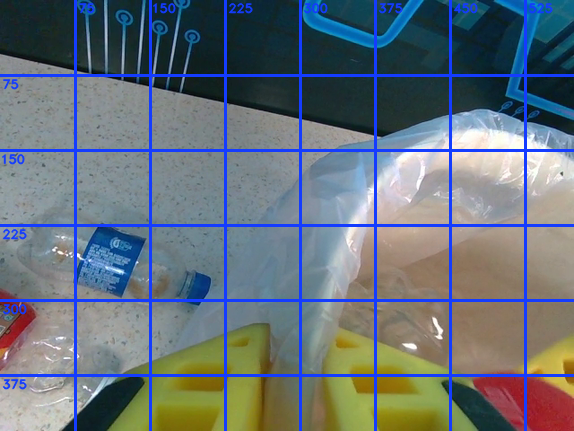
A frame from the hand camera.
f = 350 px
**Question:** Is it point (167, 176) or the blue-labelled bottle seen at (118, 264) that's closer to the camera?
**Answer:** The blue-labelled bottle seen at (118, 264).

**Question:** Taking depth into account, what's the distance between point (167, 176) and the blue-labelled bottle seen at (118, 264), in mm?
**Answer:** Approx. 145 mm.

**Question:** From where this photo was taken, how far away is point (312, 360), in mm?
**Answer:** Approx. 71 mm.

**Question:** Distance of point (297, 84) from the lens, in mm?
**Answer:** Approx. 492 mm.

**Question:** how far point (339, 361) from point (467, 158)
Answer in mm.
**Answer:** Approx. 118 mm.

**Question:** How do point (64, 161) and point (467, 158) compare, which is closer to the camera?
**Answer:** Point (467, 158).

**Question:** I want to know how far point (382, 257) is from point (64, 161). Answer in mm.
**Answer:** Approx. 343 mm.

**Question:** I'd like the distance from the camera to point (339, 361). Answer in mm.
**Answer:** Approx. 69 mm.

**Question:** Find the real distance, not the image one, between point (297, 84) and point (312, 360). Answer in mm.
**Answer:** Approx. 472 mm.

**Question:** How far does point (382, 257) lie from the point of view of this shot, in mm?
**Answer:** Approx. 214 mm.

